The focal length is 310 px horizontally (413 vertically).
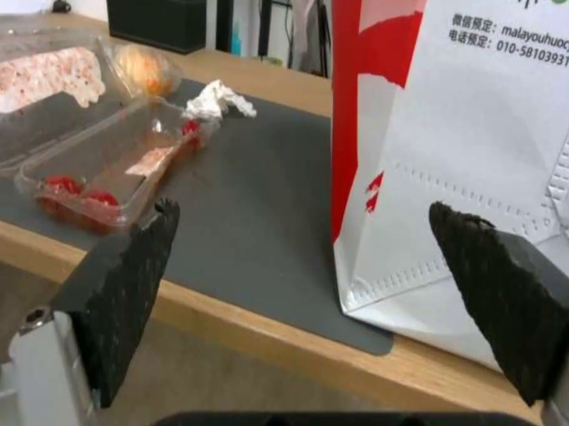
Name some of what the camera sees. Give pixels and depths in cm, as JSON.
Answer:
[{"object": "bag", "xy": [482, 144], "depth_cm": 17.7}]

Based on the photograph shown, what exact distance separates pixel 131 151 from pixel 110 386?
0.32 metres

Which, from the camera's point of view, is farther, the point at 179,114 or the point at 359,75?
the point at 179,114

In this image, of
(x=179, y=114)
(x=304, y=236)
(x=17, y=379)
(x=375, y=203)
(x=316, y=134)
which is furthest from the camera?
(x=316, y=134)

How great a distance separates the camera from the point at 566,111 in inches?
6.35

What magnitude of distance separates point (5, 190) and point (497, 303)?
0.39 meters

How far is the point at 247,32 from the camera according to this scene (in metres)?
1.28

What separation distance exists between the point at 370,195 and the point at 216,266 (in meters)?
0.13

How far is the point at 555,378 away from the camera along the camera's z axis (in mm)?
78

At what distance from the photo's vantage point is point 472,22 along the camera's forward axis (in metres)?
0.17

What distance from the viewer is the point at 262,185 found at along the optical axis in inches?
14.23

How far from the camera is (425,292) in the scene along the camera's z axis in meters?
0.21

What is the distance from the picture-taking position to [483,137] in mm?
176

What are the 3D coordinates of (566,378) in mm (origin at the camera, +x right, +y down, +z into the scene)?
(69, 31, 75)

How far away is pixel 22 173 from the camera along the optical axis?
9.70 inches

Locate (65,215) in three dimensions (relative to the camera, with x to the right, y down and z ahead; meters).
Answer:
(-0.194, 0.002, 0.268)

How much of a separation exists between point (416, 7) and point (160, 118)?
13.25 inches

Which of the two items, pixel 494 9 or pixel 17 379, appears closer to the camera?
pixel 17 379
